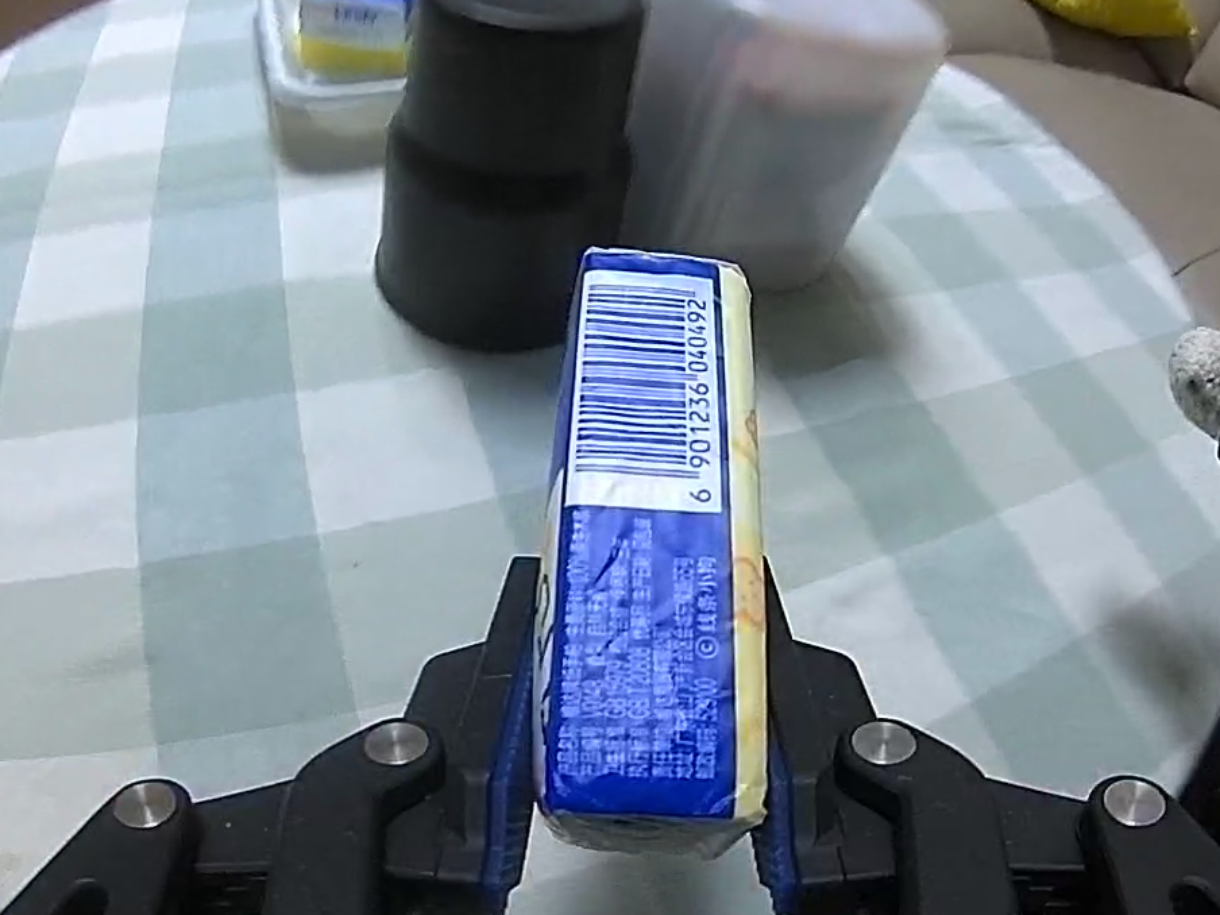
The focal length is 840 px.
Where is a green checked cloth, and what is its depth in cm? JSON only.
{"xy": [170, 389], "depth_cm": 23.7}
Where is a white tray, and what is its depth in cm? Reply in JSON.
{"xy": [338, 97], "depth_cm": 31.3}
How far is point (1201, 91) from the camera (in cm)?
104.9
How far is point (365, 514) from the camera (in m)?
0.224
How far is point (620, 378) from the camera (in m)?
0.101
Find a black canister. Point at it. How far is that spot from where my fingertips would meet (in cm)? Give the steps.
Where the fingertips would meet: pixel (632, 590), depth: about 13.1 cm
Black canister: pixel (508, 159), depth: about 23.0 cm
Forward = object depth - fingertip depth = 23.0 - 13.1 = 9.9 cm
Right of the fingertips: about -3.6 cm
Down from the fingertips: about -9.5 cm
Distance = sqrt(forward^2 + right^2 + down^2) = sqrt(9.9^2 + (-3.6)^2 + (-9.5)^2) = 14.2 cm
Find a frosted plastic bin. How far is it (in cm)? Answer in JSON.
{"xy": [778, 105], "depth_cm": 24.6}
